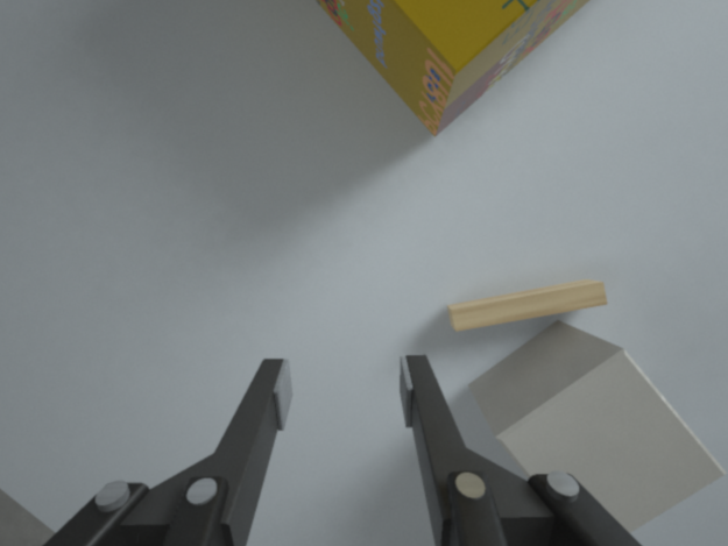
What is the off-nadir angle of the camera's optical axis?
6 deg
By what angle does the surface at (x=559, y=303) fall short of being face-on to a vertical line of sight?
0 deg
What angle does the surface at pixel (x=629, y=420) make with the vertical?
90 deg
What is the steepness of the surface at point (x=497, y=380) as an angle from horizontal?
90 deg
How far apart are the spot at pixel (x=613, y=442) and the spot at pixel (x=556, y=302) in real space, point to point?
5 centimeters
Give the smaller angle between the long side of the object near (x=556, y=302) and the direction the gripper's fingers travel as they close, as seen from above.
10 deg
